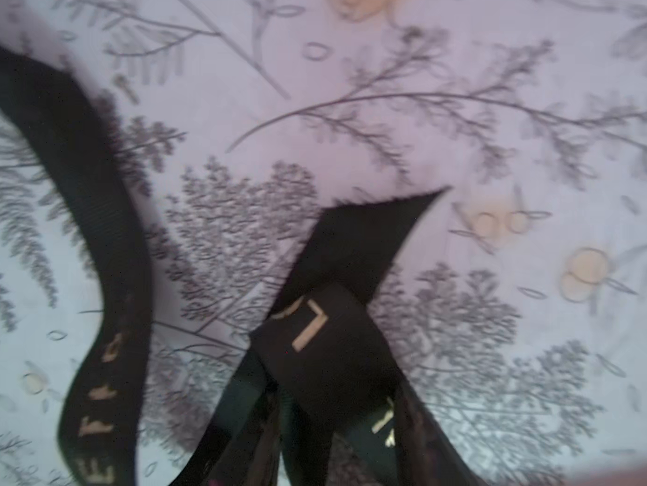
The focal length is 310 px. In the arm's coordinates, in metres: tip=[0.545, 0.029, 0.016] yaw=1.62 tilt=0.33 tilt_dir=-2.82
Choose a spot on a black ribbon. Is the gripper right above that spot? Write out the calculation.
Black ribbon: at (98, 197)
Spot straight below the gripper: (336, 398)
Offset right in the image ~ -0.065 m
Offset up in the image ~ 0.057 m
Image right, in the arm's axes = (cos(yaw), sin(yaw)) = (cos(1.62), sin(1.62)) = (-0.049, 0.999)
Image up, in the arm's axes = (-sin(yaw), cos(yaw)) = (-0.999, -0.049)
Move = offset right * image right + offset up * image up = -0.065 * (-0.049, 0.999) + 0.057 * (-0.999, -0.049) = (-0.054, -0.068) m
Goal = tip + move = (0.545, 0.029) + (-0.054, -0.068) = (0.491, -0.039) m
Length of the move = sqrt((-0.054)**2 + (-0.068)**2) = 0.087 m
Lined up (within 0.02 m)? 0.087 >= 0.02, so no
